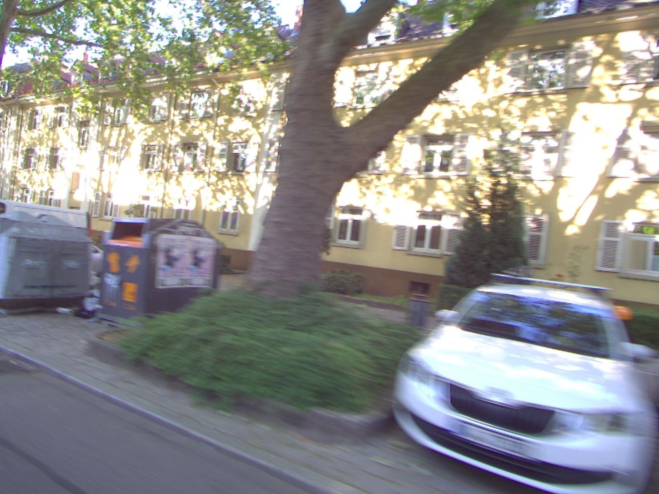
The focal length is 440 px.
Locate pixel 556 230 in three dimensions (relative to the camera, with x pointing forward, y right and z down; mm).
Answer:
(15296, 7657, -542)

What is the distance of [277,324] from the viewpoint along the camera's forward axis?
5270 mm

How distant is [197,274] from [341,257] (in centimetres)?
1191

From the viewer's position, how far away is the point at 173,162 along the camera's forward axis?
959 inches

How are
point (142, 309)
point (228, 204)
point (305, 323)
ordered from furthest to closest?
point (228, 204) → point (142, 309) → point (305, 323)

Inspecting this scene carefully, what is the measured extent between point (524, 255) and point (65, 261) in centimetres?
1203

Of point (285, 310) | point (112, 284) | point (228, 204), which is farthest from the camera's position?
point (228, 204)

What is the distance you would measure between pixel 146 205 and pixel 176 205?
9.23 ft

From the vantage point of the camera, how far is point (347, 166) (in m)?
6.44

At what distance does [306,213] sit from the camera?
610 centimetres

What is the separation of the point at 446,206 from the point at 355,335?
42.4 feet

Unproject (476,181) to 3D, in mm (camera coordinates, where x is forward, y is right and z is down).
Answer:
(13914, 4522, -1935)

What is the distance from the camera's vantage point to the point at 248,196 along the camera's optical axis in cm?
2166

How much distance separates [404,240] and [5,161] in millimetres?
32931

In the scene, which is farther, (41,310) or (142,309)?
(41,310)

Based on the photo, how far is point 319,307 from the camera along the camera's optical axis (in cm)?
617

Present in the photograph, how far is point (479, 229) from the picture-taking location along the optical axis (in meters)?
13.3

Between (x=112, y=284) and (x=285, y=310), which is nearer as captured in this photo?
(x=285, y=310)

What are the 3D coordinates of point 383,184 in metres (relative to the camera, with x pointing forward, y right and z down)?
(18.38, 2.22, -2.48)

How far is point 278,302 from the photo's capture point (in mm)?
5730

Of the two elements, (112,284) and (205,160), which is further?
(205,160)

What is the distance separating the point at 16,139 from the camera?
32896mm

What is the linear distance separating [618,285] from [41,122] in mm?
36305
